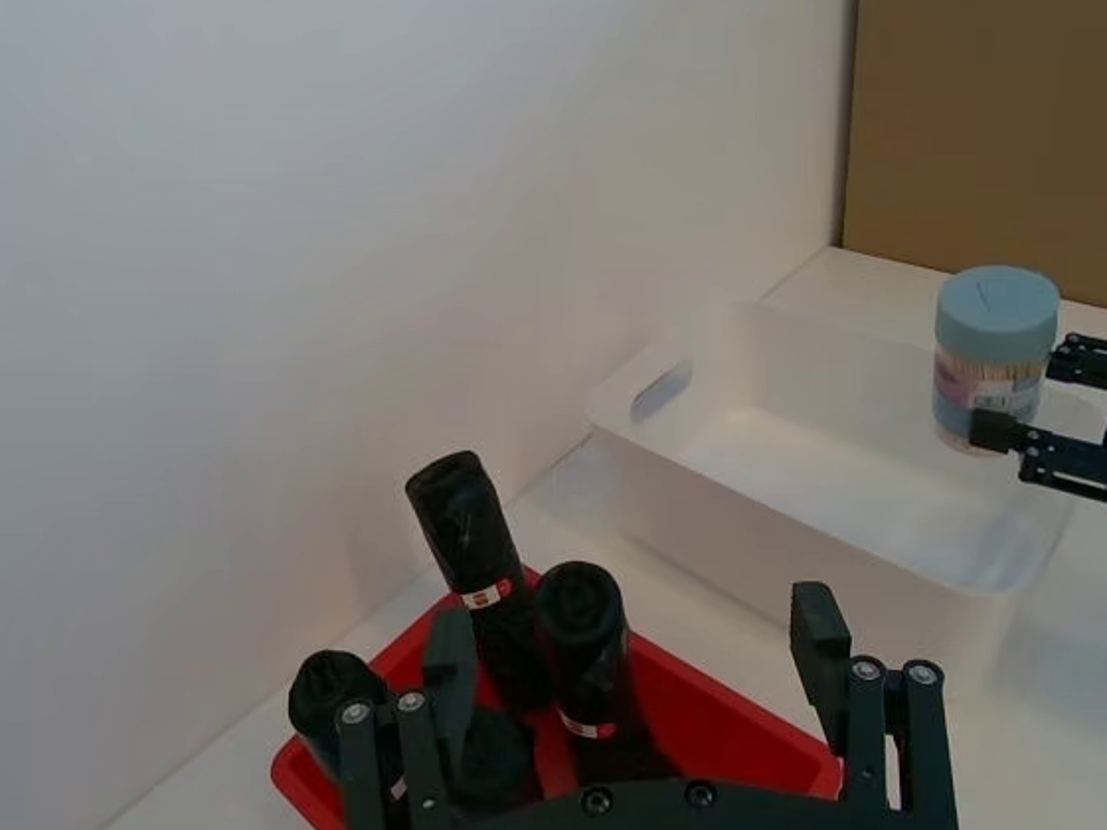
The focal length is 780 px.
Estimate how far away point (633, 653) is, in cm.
43.4
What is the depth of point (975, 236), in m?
0.809
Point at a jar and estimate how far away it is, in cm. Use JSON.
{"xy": [995, 311], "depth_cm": 33.6}
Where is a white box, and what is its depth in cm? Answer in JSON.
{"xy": [779, 455], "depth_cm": 64.4}
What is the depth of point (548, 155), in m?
0.550
